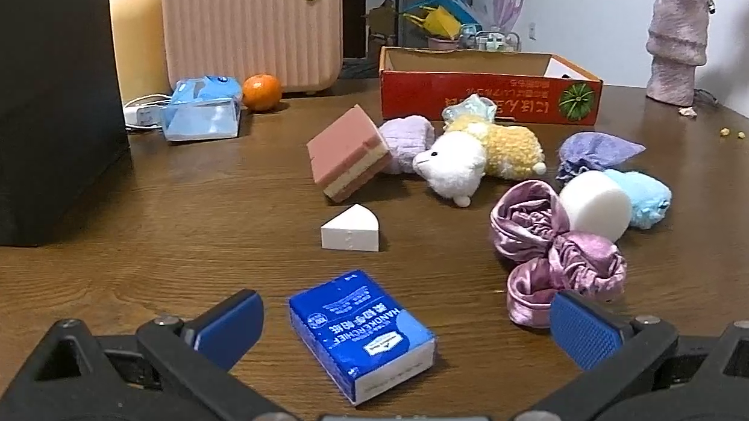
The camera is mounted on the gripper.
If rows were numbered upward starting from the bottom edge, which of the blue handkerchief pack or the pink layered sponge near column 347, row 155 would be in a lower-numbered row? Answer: the blue handkerchief pack
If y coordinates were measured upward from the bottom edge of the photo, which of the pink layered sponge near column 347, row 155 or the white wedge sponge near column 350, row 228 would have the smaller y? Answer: the white wedge sponge
